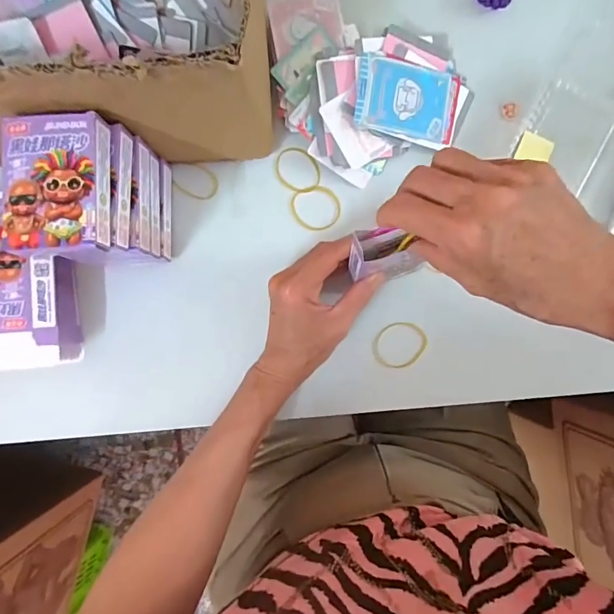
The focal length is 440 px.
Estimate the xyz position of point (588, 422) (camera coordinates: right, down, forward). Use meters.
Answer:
(0.444, 0.183, 0.686)

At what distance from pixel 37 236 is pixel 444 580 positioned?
35.0 cm

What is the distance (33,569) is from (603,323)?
840 millimetres

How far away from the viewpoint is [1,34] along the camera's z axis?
0.328m

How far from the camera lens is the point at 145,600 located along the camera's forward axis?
0.282m

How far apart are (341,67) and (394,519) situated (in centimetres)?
38.0

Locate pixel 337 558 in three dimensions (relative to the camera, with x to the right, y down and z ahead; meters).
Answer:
(0.020, 0.166, 0.287)

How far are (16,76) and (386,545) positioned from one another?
1.279 feet

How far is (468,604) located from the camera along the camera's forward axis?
25.0cm

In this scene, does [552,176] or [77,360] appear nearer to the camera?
[552,176]

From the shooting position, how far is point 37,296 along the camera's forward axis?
0.368 metres

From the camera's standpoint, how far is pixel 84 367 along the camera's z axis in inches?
16.04

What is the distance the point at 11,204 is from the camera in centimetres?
29.1

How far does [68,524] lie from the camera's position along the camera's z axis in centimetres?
77.6

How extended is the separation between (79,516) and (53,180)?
0.748 m

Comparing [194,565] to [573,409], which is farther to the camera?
[573,409]

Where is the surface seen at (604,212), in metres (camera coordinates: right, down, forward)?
(0.272, -0.086, 0.397)

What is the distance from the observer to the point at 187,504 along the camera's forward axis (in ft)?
1.028

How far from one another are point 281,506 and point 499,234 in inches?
13.66

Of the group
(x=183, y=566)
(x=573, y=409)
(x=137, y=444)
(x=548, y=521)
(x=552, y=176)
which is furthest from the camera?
(x=137, y=444)

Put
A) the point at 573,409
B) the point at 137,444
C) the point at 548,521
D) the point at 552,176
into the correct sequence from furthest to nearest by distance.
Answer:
1. the point at 137,444
2. the point at 548,521
3. the point at 573,409
4. the point at 552,176

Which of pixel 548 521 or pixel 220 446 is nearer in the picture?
pixel 220 446

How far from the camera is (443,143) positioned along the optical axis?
0.406 metres
